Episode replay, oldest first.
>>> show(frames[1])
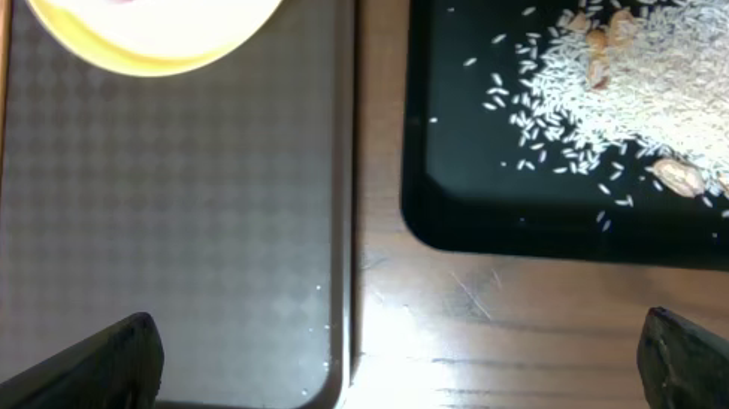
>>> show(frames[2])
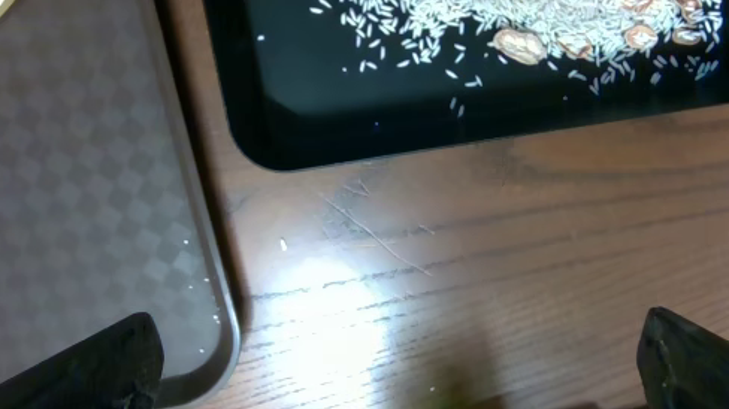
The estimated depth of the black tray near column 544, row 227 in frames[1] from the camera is 27.2 cm.
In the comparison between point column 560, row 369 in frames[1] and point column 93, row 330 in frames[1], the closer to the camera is point column 560, row 369 in frames[1].
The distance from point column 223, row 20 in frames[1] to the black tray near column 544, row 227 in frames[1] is 22.3 cm.
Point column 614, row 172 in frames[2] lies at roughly 26.9 cm from the camera.
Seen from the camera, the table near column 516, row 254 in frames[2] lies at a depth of 28.2 cm.
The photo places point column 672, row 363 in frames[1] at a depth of 8.3 cm.
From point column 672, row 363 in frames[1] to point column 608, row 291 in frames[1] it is 20.9 cm.
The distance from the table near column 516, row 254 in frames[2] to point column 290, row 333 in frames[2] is 14.2 cm.
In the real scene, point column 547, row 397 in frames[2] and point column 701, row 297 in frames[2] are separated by 11.2 cm, point to point.
